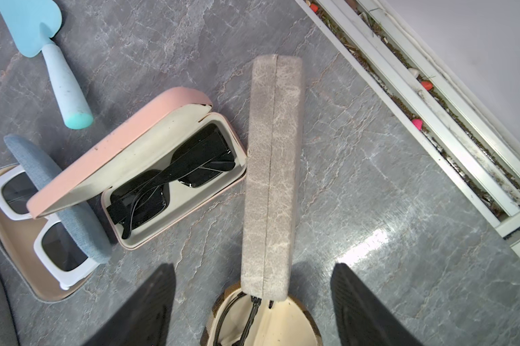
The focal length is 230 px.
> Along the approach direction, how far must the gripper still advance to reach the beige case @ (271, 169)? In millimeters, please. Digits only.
70
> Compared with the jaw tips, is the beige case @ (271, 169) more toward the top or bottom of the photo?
top
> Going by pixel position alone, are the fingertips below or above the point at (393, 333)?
above
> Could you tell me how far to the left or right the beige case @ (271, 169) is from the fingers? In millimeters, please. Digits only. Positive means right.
+14
